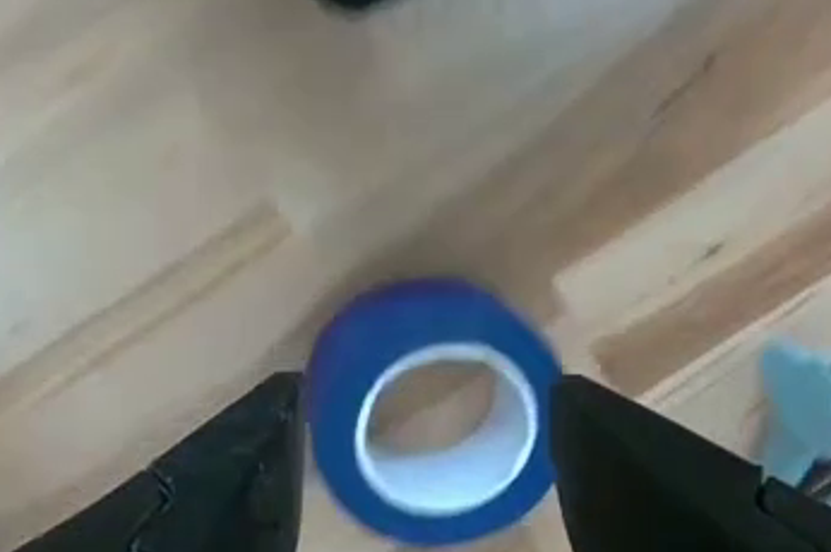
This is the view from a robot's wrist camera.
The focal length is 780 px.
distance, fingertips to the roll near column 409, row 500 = 78 mm
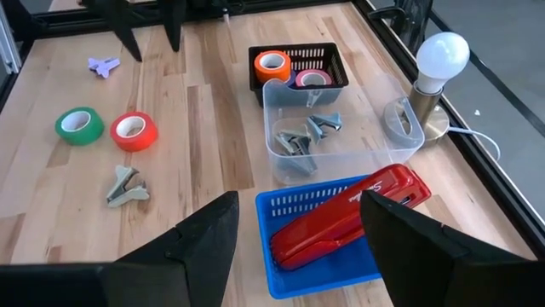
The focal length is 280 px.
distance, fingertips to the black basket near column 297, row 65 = 446 mm
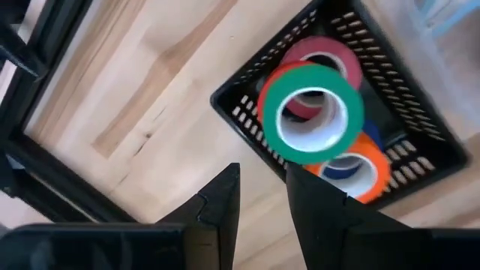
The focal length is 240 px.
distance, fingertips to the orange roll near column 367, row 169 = 119 mm
